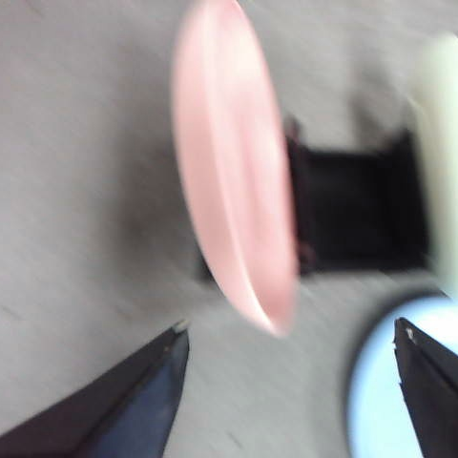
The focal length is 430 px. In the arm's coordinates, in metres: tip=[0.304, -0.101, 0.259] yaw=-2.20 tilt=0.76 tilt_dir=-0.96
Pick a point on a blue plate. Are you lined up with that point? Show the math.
Blue plate: at (385, 401)
Going straight down, the gripper lands at: (203, 369)
Error right in the picture ~ 0.153 m
Error up in the picture ~ -0.025 m
Picture right, in the arm's axes = (cos(yaw), sin(yaw)) = (cos(-2.20), sin(-2.20)) = (-0.589, -0.808)
Picture up, in the arm's axes = (-sin(yaw), cos(yaw)) = (0.808, -0.589)
Move = error right * picture right + error up * picture up = 0.153 * (-0.589, -0.808) + (-0.025) * (0.808, -0.589) = (-0.110, -0.109) m
Goal = tip + move = (0.304, -0.101) + (-0.110, -0.109) = (0.194, -0.210) m
Distance to move = sqrt((-0.110)**2 + (-0.109)**2) = 0.155 m
Lined up (within 0.02 m)? 0.155 >= 0.02, so no
